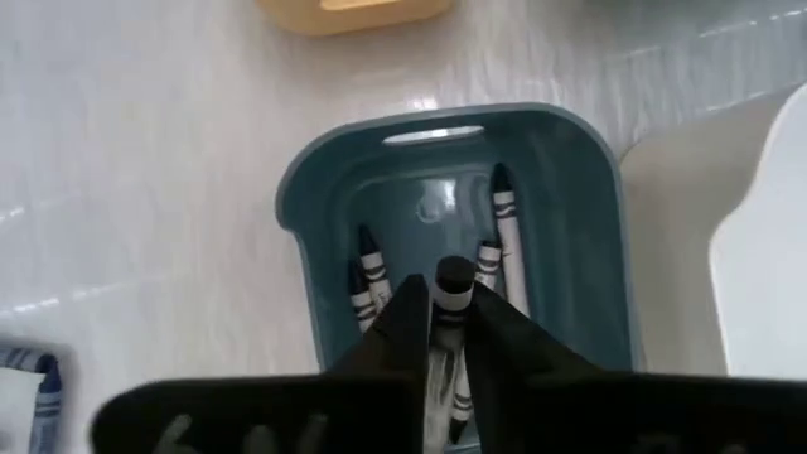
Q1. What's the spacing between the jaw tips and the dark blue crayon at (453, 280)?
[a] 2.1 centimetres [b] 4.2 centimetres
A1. a

